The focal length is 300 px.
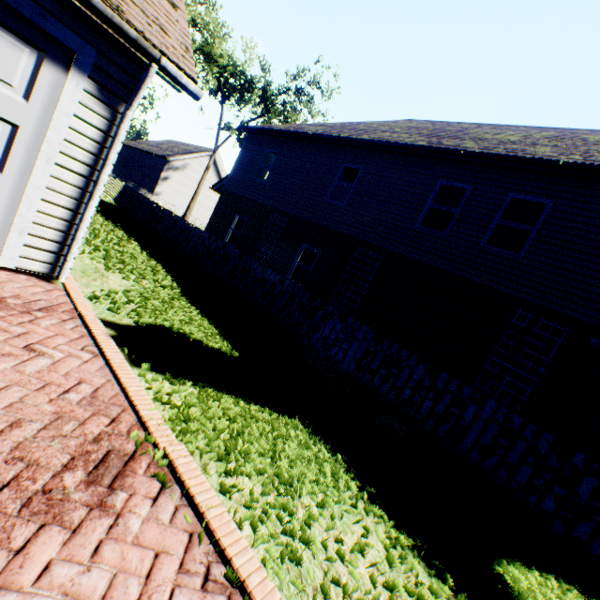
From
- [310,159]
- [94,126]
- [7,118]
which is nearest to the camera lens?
[7,118]

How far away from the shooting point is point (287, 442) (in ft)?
11.2

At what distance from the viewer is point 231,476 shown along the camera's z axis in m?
2.66

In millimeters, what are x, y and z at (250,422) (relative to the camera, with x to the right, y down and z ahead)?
(-555, 1380, 3385)

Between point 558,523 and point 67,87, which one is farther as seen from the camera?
point 558,523

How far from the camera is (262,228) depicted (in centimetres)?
1396

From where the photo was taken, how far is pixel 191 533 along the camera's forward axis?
2057 millimetres

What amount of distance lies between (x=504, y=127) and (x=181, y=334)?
624 inches

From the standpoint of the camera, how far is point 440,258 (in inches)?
353

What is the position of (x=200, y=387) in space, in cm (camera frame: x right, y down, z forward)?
(-122, 107, 366)

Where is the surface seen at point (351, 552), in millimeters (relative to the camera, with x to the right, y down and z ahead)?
(433, 2143, 2545)

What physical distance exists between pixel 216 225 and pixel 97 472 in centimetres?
1534

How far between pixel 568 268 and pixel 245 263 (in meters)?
8.50

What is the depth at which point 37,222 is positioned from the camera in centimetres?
404

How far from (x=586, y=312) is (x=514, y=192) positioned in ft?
11.6

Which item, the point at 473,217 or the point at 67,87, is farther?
the point at 473,217

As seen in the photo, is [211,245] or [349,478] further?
[211,245]

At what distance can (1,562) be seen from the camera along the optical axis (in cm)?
148

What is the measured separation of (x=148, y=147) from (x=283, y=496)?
2073 inches

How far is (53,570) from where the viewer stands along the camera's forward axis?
1.55 meters

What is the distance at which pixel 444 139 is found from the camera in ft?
35.1

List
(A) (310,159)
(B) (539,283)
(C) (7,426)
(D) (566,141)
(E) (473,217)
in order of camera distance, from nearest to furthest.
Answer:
1. (C) (7,426)
2. (B) (539,283)
3. (E) (473,217)
4. (D) (566,141)
5. (A) (310,159)

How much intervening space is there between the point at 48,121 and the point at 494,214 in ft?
31.8
